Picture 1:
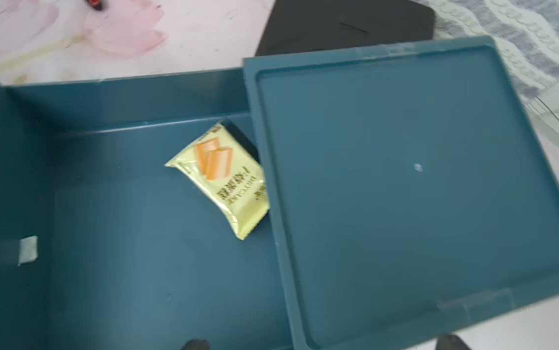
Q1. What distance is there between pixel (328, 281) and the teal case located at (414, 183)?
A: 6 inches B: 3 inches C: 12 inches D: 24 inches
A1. B

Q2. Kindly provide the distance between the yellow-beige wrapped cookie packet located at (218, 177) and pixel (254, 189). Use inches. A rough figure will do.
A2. 1 inch

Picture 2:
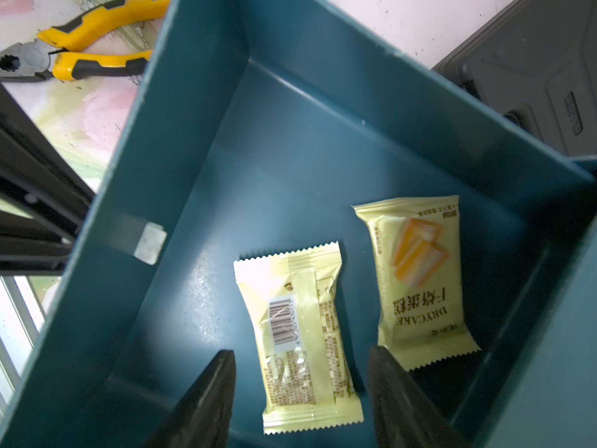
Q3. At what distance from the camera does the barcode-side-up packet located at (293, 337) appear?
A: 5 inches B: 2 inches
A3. A

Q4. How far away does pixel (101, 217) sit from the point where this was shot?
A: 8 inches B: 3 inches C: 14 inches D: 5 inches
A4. B

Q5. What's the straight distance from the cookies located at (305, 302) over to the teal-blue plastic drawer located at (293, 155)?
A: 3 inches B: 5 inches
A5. A

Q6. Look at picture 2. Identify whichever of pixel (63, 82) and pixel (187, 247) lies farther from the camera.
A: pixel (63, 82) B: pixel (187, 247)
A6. A

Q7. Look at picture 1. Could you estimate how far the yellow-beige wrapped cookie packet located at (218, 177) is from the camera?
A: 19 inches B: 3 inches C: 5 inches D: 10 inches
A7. D

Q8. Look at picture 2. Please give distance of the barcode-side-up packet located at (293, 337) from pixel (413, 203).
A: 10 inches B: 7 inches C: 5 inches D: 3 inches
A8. D

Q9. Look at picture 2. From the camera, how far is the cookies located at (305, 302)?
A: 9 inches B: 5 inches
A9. B

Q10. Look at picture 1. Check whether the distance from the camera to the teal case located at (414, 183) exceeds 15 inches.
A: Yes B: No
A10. B

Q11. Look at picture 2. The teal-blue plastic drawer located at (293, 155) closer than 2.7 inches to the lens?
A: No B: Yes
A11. A

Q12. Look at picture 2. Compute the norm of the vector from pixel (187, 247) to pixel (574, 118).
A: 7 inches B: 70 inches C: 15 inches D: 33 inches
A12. C

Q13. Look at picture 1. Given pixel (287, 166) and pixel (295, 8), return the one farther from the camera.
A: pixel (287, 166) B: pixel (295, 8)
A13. B

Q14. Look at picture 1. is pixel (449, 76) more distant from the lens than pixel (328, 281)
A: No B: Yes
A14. B

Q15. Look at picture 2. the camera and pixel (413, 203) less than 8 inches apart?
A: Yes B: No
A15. A

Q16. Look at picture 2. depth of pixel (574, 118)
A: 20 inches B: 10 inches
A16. B

